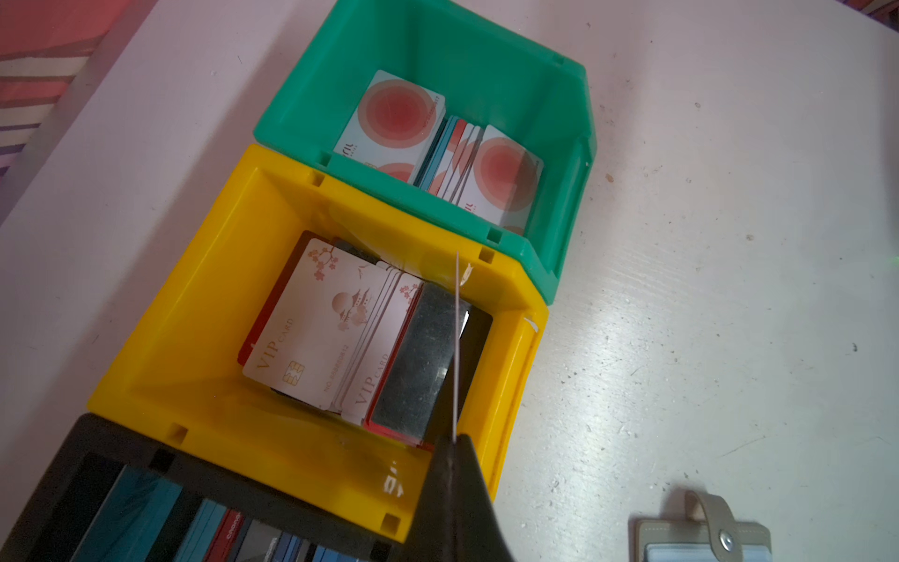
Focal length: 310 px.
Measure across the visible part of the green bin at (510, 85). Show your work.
True span ~ 18.2 cm
Edge pixels: (311, 42), (582, 194)
Span in pixels = sqrt((582 - 311)**2 + (194 - 42)**2) = 311 px
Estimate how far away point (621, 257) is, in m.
0.253
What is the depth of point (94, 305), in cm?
19.3
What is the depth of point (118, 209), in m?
0.205
